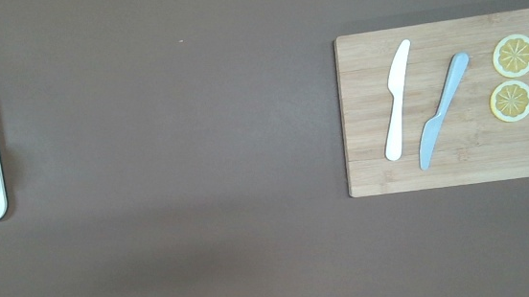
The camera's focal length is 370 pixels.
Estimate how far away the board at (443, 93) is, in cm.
54.1
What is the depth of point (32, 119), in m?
0.593
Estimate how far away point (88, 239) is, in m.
0.610
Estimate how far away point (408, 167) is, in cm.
55.7
